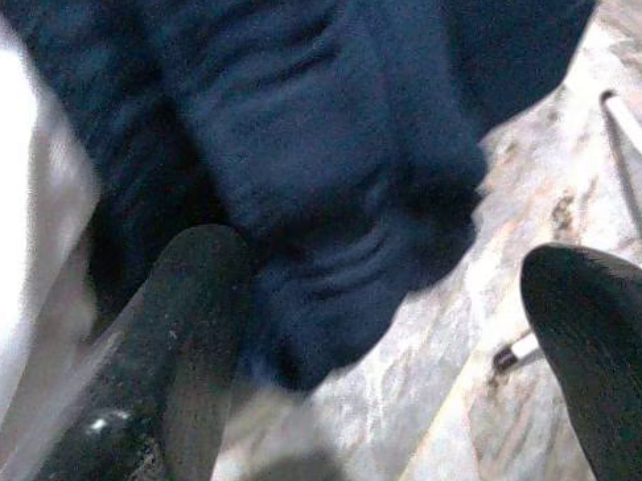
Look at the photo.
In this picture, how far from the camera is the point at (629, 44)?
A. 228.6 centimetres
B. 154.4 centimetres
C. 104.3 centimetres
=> C
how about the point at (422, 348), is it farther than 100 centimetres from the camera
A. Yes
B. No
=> B
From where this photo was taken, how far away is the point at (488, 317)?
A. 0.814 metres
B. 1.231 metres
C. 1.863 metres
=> A
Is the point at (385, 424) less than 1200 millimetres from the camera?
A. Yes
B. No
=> A
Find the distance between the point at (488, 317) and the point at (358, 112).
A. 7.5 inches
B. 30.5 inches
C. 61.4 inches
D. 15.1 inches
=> B
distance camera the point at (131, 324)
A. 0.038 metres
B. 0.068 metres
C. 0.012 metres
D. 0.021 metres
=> B
